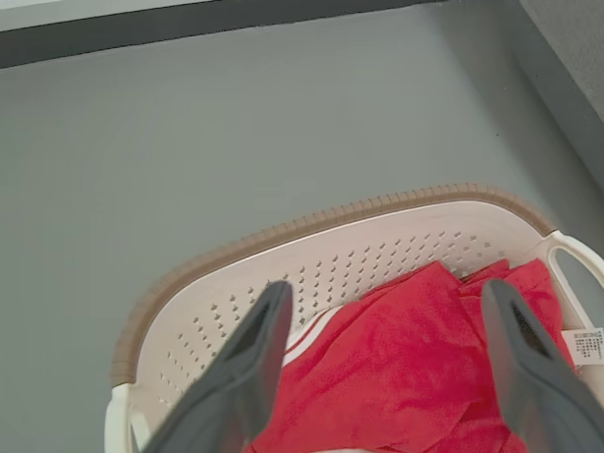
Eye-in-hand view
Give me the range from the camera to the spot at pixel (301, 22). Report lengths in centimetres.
61.0 cm.
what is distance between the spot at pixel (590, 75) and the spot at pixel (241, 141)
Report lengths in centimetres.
35.5 cm.
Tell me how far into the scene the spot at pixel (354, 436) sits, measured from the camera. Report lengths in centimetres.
34.3 cm.
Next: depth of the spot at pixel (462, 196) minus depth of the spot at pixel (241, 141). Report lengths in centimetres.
-18.4 cm.
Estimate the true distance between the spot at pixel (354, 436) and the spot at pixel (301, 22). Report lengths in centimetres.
48.4 cm.
